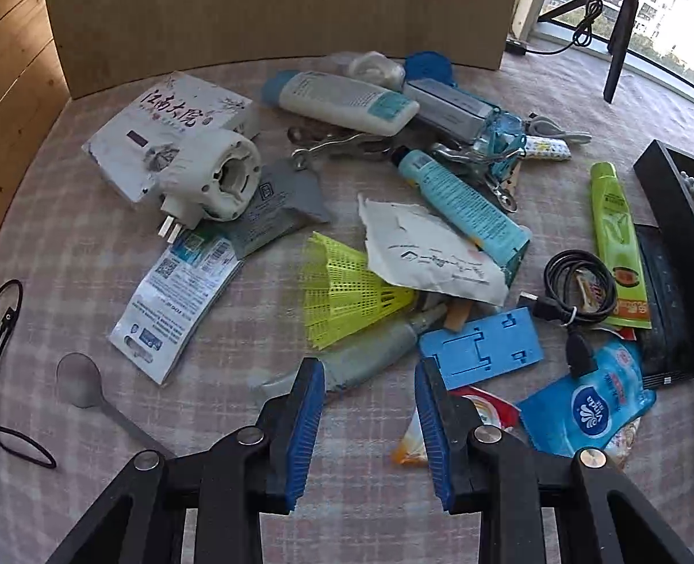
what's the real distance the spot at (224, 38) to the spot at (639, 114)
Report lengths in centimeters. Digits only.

54.3

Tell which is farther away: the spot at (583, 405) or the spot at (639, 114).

spot at (639, 114)

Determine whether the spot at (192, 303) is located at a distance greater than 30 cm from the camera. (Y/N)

N.

